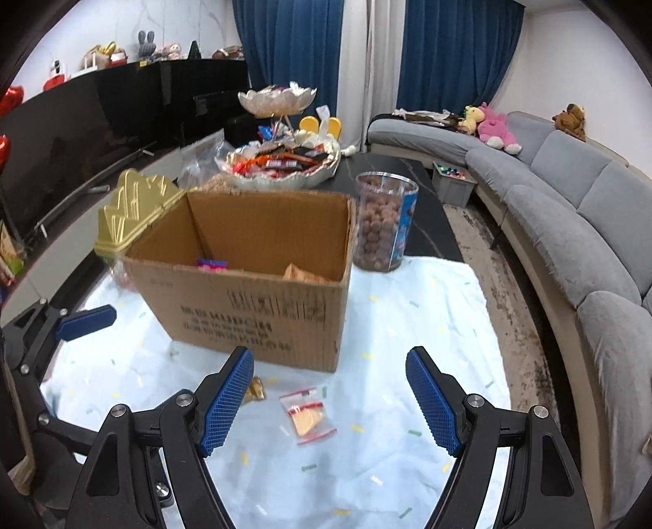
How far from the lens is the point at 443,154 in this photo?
1522 mm

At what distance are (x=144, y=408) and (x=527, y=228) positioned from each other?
1231 mm

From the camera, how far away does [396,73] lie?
1.77 meters

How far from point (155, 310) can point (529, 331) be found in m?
1.17

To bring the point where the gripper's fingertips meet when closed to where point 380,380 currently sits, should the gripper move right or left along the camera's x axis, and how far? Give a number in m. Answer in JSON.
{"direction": "right", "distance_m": 0.058}

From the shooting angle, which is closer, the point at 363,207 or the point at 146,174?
the point at 363,207

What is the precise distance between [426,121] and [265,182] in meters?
1.82

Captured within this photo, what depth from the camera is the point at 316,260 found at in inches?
13.67

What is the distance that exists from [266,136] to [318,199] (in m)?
0.72

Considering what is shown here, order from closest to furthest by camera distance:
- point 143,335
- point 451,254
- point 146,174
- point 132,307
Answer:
1. point 143,335
2. point 132,307
3. point 451,254
4. point 146,174

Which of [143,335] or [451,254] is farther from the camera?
[451,254]

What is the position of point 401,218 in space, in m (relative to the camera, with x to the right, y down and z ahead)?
(0.105, -0.090, 0.349)

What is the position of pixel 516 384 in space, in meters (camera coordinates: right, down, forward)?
(0.635, 0.355, 0.623)

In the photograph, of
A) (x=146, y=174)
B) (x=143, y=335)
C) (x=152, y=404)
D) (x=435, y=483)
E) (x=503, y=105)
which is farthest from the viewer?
(x=503, y=105)

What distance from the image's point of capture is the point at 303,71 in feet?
5.87

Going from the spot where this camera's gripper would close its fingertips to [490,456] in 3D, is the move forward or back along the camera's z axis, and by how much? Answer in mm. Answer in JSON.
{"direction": "back", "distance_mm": 82}

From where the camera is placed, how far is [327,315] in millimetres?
197

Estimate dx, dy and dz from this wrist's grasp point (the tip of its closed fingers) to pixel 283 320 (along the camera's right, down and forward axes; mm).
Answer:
(-41, -3, 81)

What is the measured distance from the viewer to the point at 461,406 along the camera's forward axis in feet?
0.23

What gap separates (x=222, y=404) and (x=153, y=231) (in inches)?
10.09

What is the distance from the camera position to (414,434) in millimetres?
223

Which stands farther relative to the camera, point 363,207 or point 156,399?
point 363,207

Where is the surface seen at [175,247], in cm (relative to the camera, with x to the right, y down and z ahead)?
(-20.7, -4.4, 28.9)

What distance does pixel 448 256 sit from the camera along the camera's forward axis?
0.46m

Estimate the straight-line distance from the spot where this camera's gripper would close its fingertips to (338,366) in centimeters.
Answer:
17.2

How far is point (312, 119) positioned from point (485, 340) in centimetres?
128.5

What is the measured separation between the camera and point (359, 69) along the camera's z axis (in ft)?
5.67
